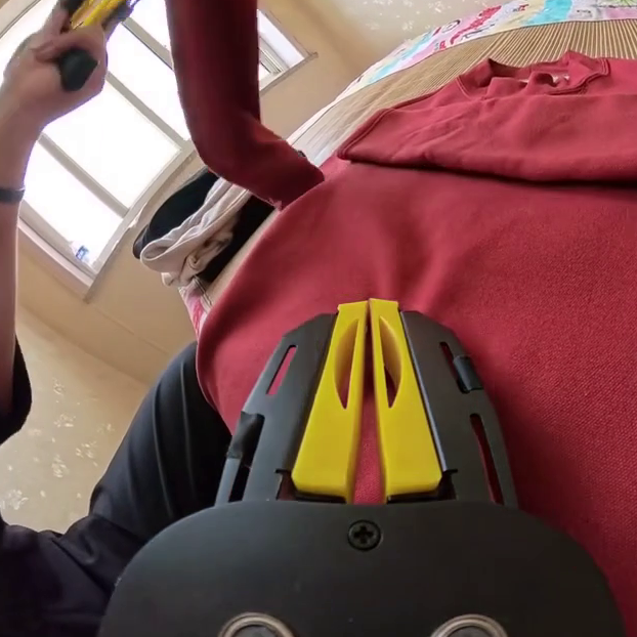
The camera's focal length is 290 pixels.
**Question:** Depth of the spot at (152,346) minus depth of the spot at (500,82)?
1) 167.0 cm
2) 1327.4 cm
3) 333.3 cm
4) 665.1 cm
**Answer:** 1

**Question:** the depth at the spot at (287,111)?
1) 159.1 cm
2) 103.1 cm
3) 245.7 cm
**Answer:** 1

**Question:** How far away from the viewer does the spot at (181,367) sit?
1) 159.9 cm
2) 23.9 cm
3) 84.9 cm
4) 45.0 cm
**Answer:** 4

